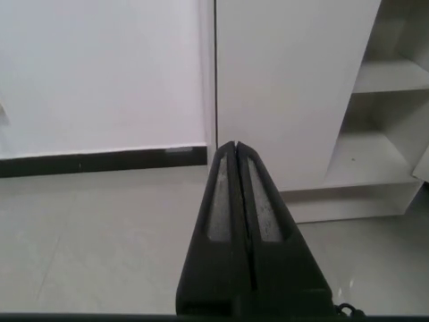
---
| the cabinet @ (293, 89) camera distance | 54.9 cm. |
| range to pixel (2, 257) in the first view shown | 74.1 cm. |
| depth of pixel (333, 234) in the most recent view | 81.0 cm. |
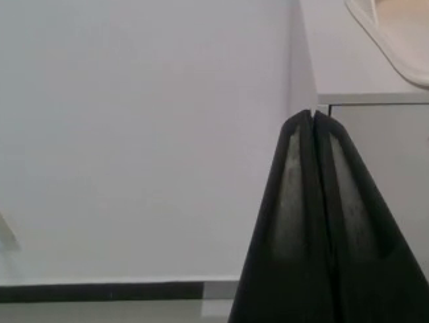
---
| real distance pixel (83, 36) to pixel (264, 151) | 33.9 cm. |
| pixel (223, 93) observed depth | 69.6 cm. |
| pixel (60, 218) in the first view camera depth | 82.4 cm. |
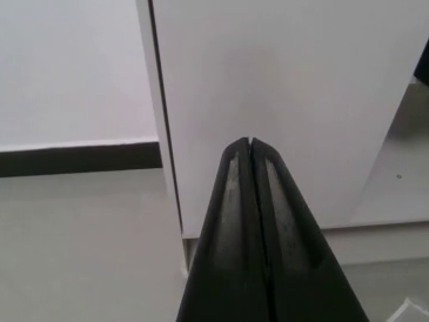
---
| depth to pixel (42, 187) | 81.0 cm. |
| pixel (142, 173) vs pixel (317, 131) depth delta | 38.8 cm. |
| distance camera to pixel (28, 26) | 61.8 cm. |
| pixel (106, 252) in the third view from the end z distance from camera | 75.2 cm. |
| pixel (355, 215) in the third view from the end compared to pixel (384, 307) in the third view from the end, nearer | Pixel (384, 307) in the third view from the end. |
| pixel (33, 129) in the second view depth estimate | 77.0 cm. |
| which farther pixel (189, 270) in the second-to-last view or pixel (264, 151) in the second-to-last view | Pixel (189, 270) in the second-to-last view. |
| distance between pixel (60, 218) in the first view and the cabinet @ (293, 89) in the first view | 71.7 cm. |
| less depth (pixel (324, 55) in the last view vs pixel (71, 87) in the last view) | Pixel (324, 55) in the last view. |
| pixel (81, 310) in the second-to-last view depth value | 109.4 cm. |
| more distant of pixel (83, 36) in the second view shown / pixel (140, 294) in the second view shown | Pixel (140, 294) in the second view shown. |
